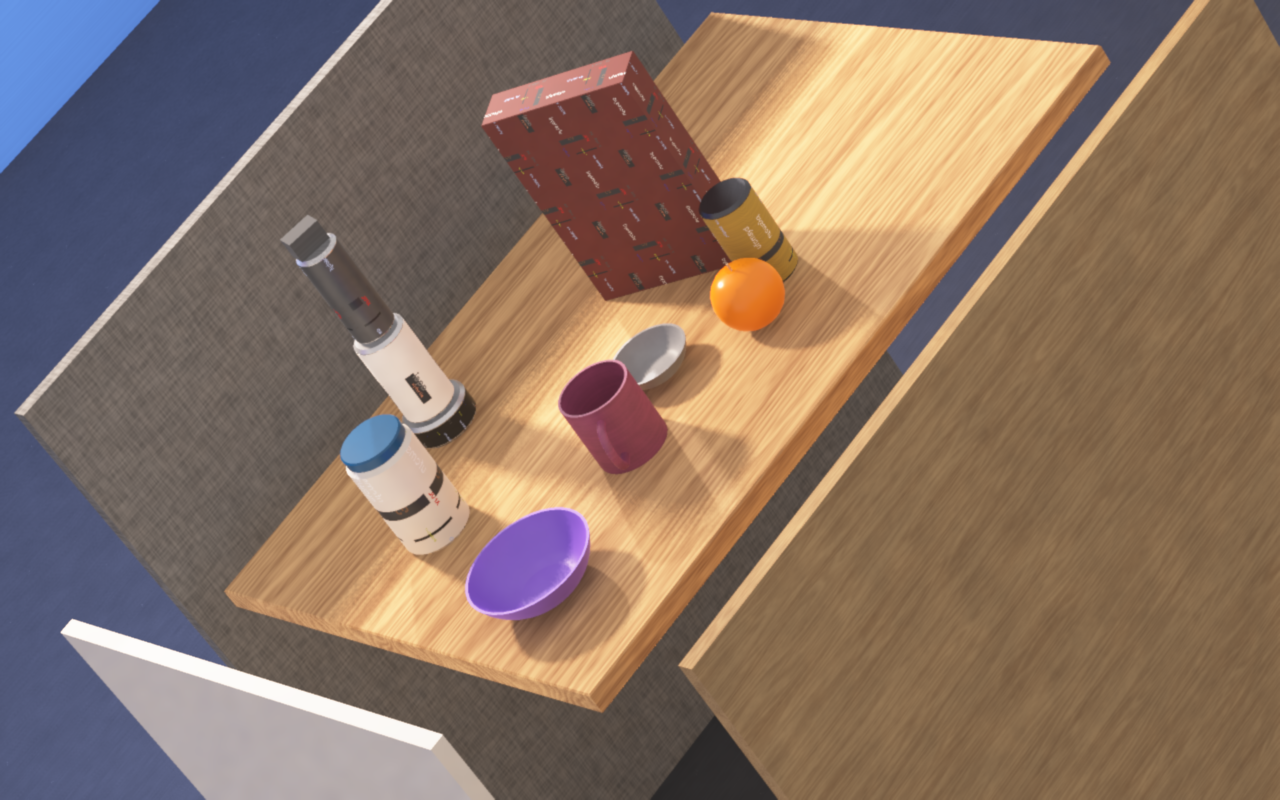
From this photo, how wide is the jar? roughly 0.08 m
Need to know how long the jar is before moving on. roughly 0.17 m
